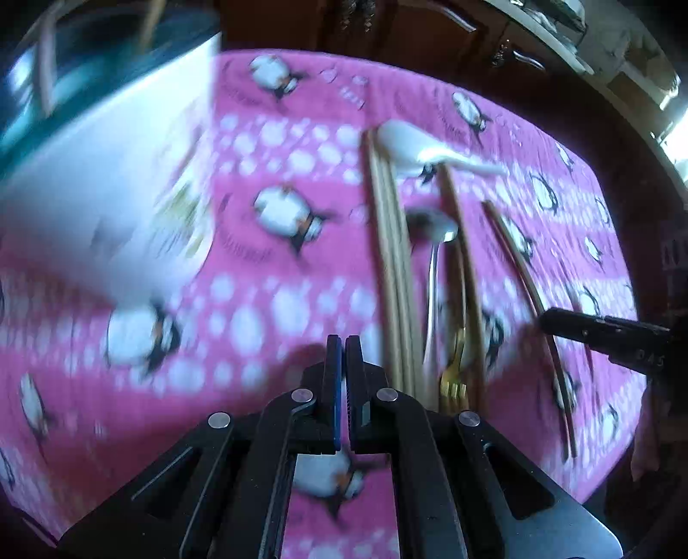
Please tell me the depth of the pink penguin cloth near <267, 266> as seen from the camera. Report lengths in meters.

About 0.140 meters from the camera.

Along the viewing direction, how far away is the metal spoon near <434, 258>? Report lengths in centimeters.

I'd say 16.2 centimeters.

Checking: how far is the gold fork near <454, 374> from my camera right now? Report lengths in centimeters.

About 13.4 centimeters from the camera.

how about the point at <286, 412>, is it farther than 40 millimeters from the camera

Yes

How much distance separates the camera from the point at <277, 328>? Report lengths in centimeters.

12.7 centimeters.

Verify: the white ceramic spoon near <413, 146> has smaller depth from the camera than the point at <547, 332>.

No

